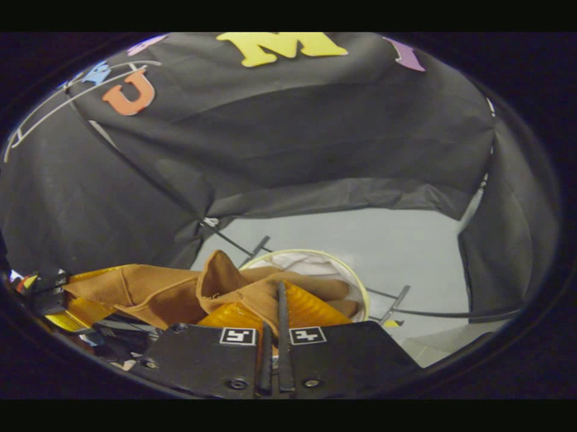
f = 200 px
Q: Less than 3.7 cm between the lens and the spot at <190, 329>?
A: Nope.
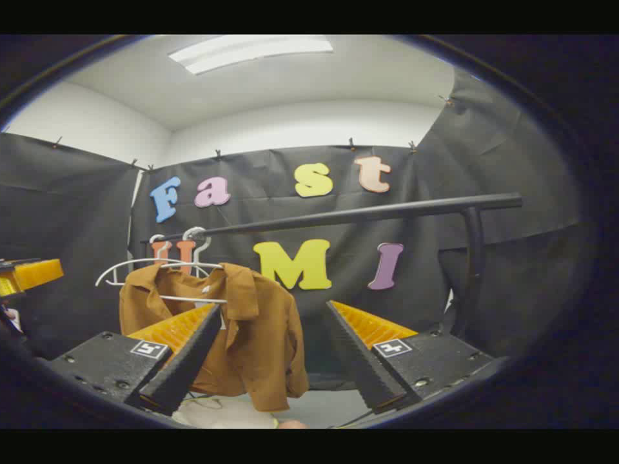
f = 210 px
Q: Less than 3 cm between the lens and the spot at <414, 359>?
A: Nope.
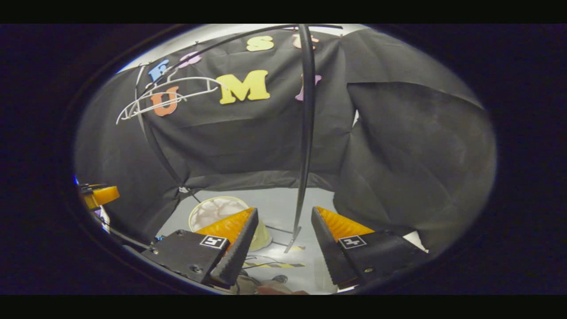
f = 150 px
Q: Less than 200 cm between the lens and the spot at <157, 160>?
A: Yep.
